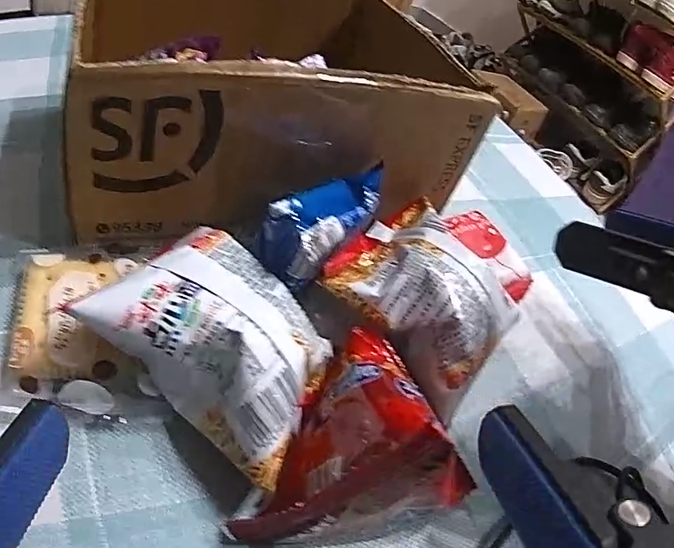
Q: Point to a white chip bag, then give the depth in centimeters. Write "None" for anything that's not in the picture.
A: x=206, y=353, 19.0 centimetres
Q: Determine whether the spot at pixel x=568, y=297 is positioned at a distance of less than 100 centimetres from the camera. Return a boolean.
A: true
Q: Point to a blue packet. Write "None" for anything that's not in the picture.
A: x=319, y=230
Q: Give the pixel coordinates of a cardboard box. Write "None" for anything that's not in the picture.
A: x=254, y=145
